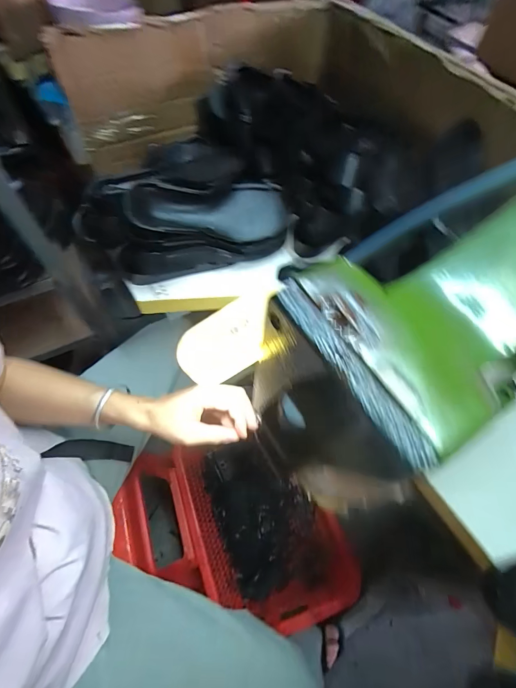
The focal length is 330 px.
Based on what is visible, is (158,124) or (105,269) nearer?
(158,124)

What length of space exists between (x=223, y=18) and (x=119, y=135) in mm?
254

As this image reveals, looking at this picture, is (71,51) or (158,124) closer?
(71,51)

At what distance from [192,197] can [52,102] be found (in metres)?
0.698

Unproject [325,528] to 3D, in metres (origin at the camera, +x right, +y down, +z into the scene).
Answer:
(0.186, 0.511, 0.931)

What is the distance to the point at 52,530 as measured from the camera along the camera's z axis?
0.377 m

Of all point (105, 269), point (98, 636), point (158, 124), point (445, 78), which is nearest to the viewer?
point (98, 636)

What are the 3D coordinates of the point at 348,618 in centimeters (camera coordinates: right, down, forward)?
(22.5, 68.2, 84.4)

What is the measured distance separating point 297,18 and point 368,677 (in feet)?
4.458

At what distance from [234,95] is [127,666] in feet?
2.761

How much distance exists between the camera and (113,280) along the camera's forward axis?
4.176 ft

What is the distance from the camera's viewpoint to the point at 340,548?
2.953 feet

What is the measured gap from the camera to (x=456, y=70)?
1.561 ft

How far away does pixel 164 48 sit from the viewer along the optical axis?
1.679 feet

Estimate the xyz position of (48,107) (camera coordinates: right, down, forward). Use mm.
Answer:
(-563, -636, 855)

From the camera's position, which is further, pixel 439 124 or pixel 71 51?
pixel 439 124

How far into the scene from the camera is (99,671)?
0.410 meters

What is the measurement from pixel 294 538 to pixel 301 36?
1.152 meters

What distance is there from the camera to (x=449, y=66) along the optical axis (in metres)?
0.476

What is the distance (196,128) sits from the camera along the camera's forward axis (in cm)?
59.4

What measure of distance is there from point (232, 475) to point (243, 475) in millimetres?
34

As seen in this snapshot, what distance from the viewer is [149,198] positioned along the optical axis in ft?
1.578

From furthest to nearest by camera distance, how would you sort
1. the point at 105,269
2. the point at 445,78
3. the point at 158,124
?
the point at 105,269 → the point at 158,124 → the point at 445,78
